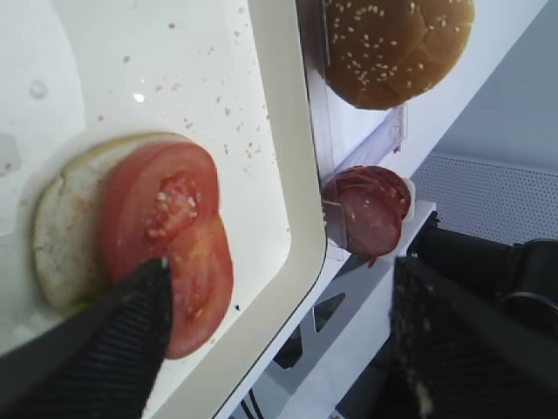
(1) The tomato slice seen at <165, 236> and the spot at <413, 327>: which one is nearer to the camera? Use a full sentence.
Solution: In the depth comparison of the tomato slice seen at <165, 236> and the spot at <413, 327>, the closer one is the spot at <413, 327>.
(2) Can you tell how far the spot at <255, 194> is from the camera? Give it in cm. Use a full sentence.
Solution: The spot at <255, 194> lies at roughly 25.8 centimeters from the camera.
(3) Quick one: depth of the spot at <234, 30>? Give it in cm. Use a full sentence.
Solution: The camera sees the spot at <234, 30> at a depth of 21.5 centimeters.
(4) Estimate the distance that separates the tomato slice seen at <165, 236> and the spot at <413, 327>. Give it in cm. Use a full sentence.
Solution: Measured point to point, the tomato slice seen at <165, 236> and the spot at <413, 327> are 10.0 centimeters apart.
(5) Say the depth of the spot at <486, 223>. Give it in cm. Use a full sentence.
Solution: The spot at <486, 223> sits 167.9 centimeters from the camera.
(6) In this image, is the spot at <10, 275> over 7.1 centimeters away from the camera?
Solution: yes
